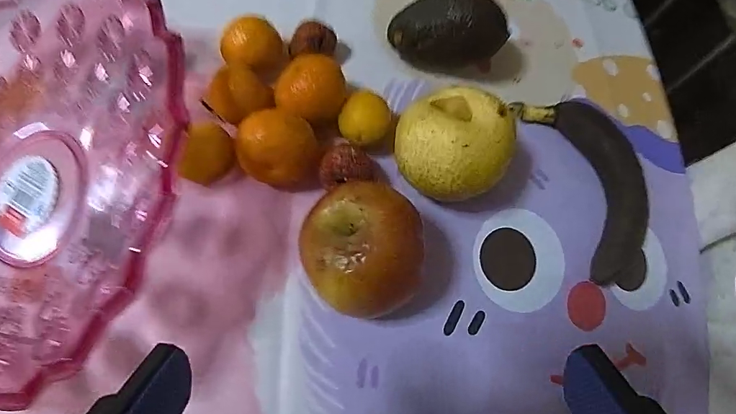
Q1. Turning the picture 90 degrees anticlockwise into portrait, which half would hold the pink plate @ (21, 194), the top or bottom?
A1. bottom

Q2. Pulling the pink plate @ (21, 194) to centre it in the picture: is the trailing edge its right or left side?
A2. left

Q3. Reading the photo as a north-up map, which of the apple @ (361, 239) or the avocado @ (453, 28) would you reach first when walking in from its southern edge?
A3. the apple

